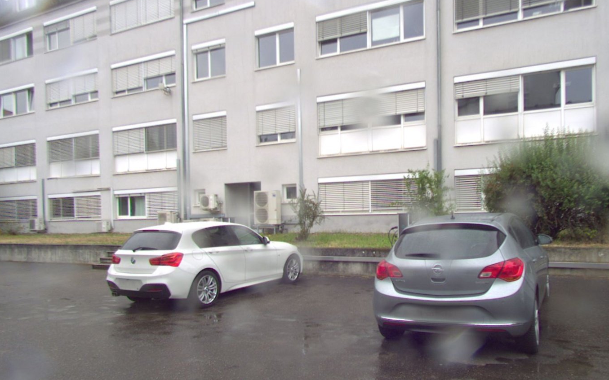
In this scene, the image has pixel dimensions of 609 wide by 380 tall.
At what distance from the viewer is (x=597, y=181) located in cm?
870

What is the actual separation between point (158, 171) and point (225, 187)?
13.4 feet

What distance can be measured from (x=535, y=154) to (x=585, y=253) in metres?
2.39

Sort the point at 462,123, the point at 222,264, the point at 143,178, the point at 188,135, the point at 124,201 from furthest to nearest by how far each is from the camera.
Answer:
the point at 124,201 → the point at 143,178 → the point at 188,135 → the point at 462,123 → the point at 222,264

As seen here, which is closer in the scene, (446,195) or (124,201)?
(446,195)

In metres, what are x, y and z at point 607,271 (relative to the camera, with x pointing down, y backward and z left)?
(1.49, -8.11, -5.78)

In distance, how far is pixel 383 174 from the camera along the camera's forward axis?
16.2 metres

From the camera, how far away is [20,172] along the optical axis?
27.3 m

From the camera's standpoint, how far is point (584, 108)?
13.3 metres

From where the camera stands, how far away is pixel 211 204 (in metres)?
19.4

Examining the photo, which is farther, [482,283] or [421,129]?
[421,129]

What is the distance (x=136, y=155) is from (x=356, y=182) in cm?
1169

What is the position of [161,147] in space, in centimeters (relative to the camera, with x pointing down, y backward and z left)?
(-192, -2186, 671)

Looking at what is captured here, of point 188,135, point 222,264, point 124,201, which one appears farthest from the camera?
point 124,201

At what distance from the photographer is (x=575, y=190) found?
8.85 m

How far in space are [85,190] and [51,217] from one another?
131 inches

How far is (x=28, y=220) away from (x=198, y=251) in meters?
23.4

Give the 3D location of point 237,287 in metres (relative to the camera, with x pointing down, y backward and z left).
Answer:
(1.74, -8.25, 1.22)

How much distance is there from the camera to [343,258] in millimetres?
10783

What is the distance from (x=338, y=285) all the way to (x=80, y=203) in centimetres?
1951

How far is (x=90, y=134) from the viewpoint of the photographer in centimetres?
2408

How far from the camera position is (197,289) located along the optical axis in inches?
288

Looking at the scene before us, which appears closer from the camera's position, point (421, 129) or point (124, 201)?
point (421, 129)
